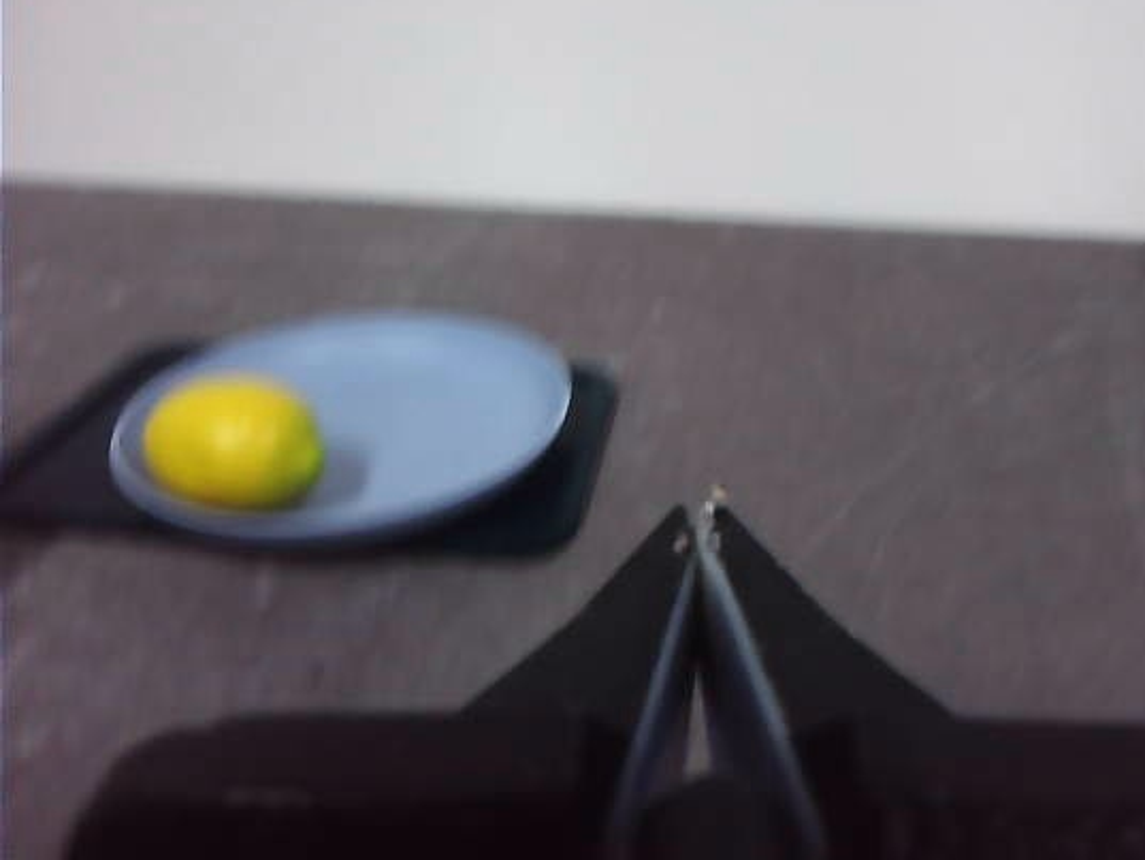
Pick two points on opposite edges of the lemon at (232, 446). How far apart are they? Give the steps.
Real size ≈ 5.7 cm
Edges: (232, 374), (232, 511)
Apparent size = 511 − 374 = 137 px
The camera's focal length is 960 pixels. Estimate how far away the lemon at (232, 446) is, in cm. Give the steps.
Depth = focal length × real size ÷ apparent size = 960 × 5.7 ÷ 137 = 39.9 cm
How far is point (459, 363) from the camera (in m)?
0.52
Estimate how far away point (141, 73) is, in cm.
77.3
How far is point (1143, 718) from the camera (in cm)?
34.1
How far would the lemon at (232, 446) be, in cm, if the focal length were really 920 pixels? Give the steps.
Depth = focal length × real size ÷ apparent size = 920 × 5.7 ÷ 137 = 38.3 cm
